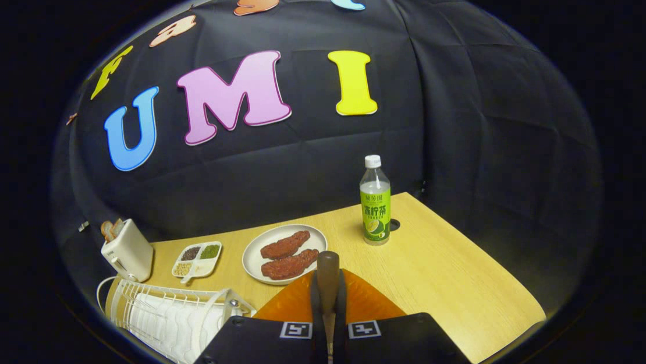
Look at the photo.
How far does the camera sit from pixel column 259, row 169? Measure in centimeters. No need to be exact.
56
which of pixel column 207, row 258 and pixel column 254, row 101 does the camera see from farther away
pixel column 254, row 101
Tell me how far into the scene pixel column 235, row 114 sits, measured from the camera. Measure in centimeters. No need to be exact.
49
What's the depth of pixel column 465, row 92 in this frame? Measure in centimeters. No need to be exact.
45
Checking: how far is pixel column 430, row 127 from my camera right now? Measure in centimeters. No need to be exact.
64
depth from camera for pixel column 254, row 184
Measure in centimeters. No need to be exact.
56
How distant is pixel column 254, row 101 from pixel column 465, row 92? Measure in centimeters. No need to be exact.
70
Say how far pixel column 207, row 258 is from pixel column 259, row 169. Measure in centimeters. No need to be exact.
33
